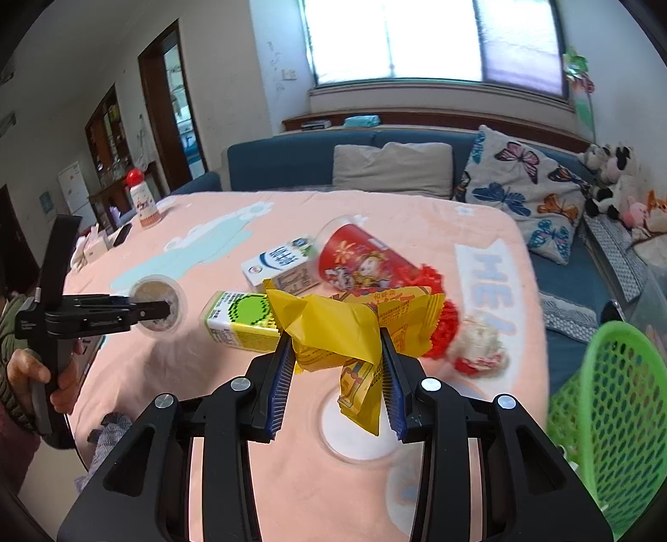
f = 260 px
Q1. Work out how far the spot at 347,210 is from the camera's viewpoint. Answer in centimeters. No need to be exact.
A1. About 51 centimeters.

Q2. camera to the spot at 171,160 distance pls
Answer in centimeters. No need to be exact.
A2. About 224 centimeters.

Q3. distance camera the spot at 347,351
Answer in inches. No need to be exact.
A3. About 4 inches.

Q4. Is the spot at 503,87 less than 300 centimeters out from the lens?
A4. Yep.

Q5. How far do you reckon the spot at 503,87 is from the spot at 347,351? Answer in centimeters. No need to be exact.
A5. About 204 centimeters.

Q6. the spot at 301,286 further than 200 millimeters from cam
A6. Yep.

